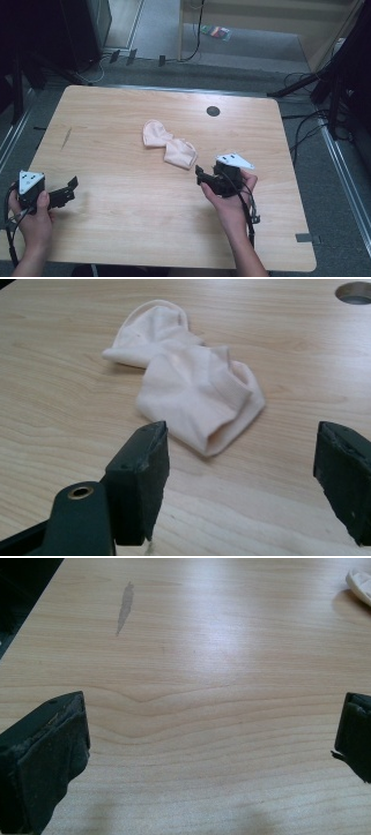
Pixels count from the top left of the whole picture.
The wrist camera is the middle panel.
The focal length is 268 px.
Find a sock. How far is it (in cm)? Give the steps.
Pixel: (191, 383)
Opposite edges: (148, 418), (208, 347)
Span in pixels = √((208 - 148)² + (418 - 347)²) = 93 px
Physical span ≈ 8.1 cm
Depth = focal length × physical span / span in pixels = 268 × 8.1 / 93 = 23.3 cm
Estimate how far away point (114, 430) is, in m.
0.226
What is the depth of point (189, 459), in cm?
19.8
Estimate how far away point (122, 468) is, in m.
0.070
